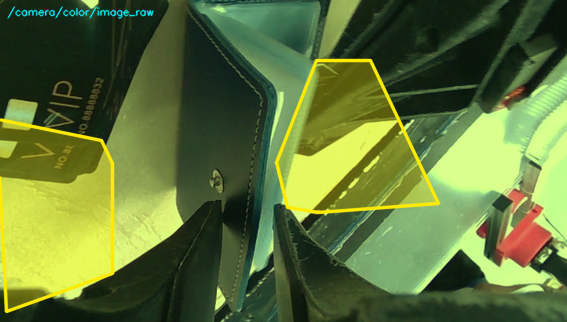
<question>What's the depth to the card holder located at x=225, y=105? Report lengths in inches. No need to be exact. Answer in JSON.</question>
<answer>{"value_in": 5}</answer>
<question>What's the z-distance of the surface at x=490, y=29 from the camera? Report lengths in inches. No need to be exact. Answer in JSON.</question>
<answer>{"value_in": 5}</answer>
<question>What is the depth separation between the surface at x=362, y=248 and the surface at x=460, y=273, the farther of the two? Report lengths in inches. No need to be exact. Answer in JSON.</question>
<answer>{"value_in": 26}</answer>
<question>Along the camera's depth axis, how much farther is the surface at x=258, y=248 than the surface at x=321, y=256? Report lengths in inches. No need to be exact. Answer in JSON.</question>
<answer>{"value_in": 2}</answer>
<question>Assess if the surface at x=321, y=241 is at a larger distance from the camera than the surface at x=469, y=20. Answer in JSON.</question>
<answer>{"value": true}</answer>
